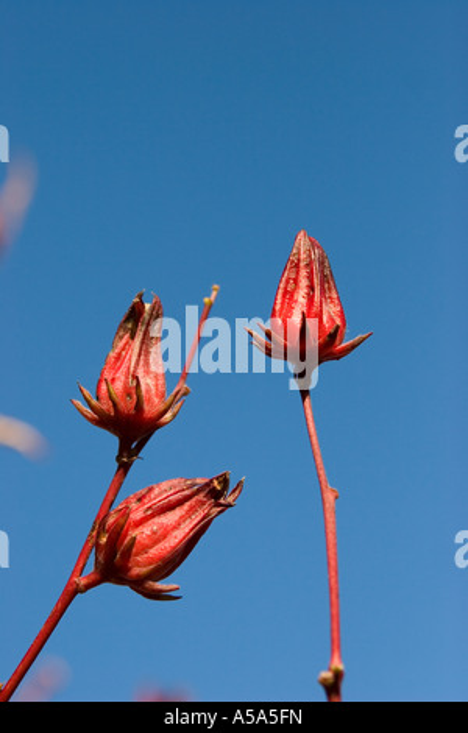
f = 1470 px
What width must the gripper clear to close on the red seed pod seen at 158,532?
3.2 cm.
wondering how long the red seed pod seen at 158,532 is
5.8 cm.
